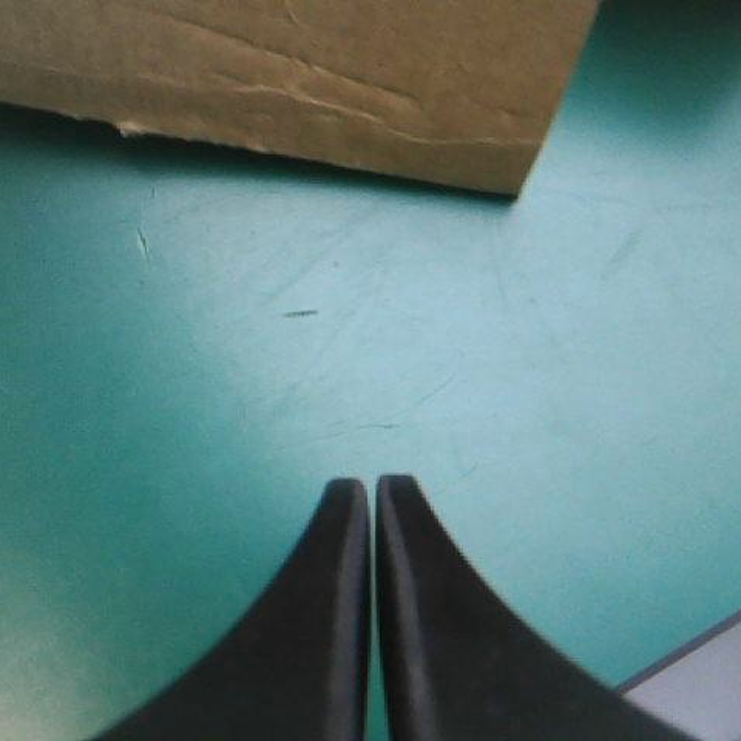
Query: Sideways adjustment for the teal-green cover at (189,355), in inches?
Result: 1.9 in to the left
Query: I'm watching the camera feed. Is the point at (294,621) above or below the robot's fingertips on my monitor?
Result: below
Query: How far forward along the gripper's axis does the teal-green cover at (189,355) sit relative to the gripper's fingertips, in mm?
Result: approximately 94 mm
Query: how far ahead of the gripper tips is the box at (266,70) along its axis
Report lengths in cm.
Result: approximately 10.9 cm
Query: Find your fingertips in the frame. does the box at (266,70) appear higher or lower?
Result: higher
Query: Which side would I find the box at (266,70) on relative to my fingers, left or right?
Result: left
